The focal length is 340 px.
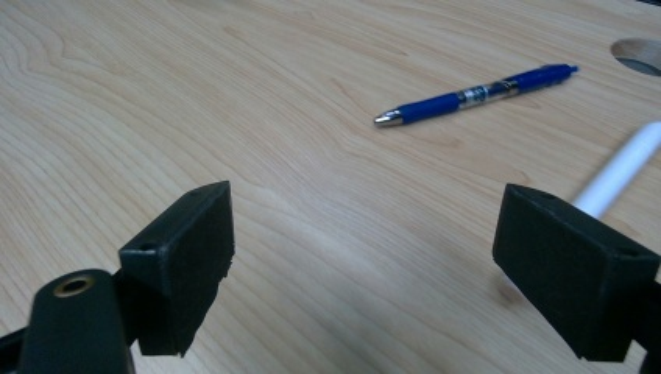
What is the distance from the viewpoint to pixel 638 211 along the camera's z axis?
168 millimetres

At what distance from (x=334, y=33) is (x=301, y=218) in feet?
0.579

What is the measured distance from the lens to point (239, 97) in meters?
0.229

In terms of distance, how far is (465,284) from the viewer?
0.149m

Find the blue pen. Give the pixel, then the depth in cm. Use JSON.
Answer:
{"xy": [476, 95], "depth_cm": 21.0}

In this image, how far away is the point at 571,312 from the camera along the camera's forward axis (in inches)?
2.81

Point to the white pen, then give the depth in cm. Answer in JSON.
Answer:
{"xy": [619, 169], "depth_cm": 17.0}

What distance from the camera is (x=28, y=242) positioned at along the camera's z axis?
0.167 meters

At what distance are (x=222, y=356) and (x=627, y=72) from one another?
1.005ft

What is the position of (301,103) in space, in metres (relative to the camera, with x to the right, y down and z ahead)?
(-0.019, -0.055, 0.223)

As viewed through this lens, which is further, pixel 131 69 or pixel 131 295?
pixel 131 69

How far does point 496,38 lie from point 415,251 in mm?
204

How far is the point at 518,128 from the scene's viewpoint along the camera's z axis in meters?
0.205

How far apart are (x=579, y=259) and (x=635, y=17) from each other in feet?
1.066

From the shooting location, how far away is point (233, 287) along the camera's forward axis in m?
0.150

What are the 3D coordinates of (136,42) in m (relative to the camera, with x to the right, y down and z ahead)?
(-0.159, -0.118, 0.276)

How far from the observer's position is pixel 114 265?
158 millimetres

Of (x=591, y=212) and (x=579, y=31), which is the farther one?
(x=579, y=31)

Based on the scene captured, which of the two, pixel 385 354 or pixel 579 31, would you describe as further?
pixel 579 31
